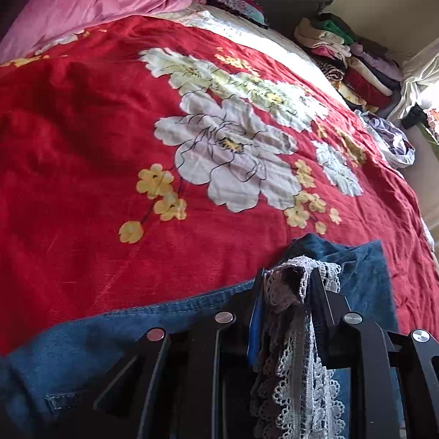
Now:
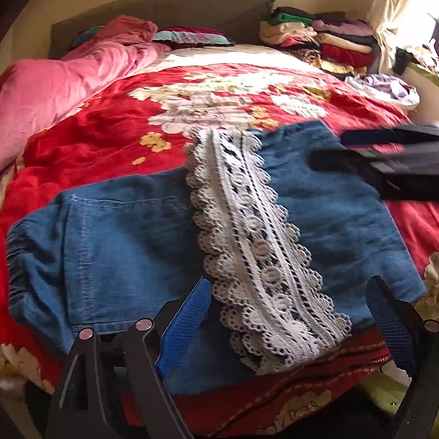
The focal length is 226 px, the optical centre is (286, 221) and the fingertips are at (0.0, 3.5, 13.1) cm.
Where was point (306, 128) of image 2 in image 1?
[371, 256]
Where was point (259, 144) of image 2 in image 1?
[338, 289]
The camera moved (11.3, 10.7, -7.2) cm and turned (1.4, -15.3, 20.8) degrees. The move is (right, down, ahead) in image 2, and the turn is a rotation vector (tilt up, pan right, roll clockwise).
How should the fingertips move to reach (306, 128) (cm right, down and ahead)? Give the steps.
Match in image 1: (371, 256)
Lens distortion: small
With the camera's turn undone = (371, 256) rotated by (-1.4, 15.3, -20.8) degrees = (458, 218)
Shift in x = 458 − 306 = 152 px
Pixels from centre = 458 − 286 = 172 px
Depth = (focal length × move right − pixels from centre × move ahead) / shift = (226 × 11.3 − 172 × (-7.2)) / 152 = (2553.8 − (-1238.4)) / 152 = 3792.2 / 152 = 24.9 cm
Right of the camera ≈ 2.3 cm
Down from the camera ≈ -11.0 cm
From the fingertips = (right, down, depth) − fingertips = (2.3, -11.0, 24.9) − (0.0, 3.5, 13.1) = (2.3, -14.5, 11.8) cm
If I closed now, would that point be between the fingertips? no
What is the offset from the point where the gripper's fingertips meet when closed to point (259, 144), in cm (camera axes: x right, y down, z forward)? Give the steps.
Match in image 1: (338, 289)
Lens distortion: small
With the camera's turn undone = (338, 289) rotated by (-1.4, 15.3, -20.8) degrees = (433, 266)
Shift in x = 433 − 259 = 174 px
Pixels from centre = 433 − 286 = 147 px
Depth = (focal length × move right − pixels from centre × move ahead) / shift = (226 × 11.3 − 147 × (-7.2)) / 174 = (2553.8 − (-1058.4)) / 174 = 3612.2 / 174 = 20.8 cm
Right of the camera ≈ -2.6 cm
Down from the camera ≈ -7.4 cm
From the fingertips = (right, down, depth) − fingertips = (-2.6, -7.4, 20.8) − (0.0, 3.5, 13.1) = (-2.6, -10.9, 7.7) cm
If I closed now, would that point be between the fingertips? no
